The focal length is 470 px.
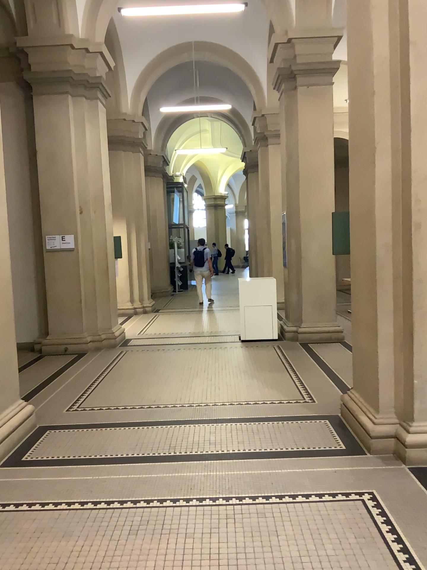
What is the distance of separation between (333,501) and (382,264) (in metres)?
1.63

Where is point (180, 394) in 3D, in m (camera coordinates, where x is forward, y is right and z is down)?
(4.91, -0.34, 1.20)

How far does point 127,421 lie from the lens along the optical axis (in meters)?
4.22

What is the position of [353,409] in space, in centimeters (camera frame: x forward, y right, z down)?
(380, 113, 105)

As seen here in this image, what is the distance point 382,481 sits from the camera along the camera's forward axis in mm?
3004

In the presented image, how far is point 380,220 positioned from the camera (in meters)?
3.41

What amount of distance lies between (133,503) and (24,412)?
1657mm

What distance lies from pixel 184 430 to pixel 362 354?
1.60m

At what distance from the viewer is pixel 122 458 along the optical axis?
11.4ft

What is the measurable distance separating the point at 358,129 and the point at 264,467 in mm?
2543

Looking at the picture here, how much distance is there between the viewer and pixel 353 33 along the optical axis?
137 inches

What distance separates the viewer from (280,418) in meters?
4.15

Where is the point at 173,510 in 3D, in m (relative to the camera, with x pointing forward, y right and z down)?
(2.76, -0.23, 1.34)

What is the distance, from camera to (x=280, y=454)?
345 centimetres

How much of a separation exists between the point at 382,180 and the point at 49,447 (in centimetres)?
322

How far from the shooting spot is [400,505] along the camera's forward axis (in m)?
2.73

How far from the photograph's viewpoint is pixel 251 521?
2.62 meters
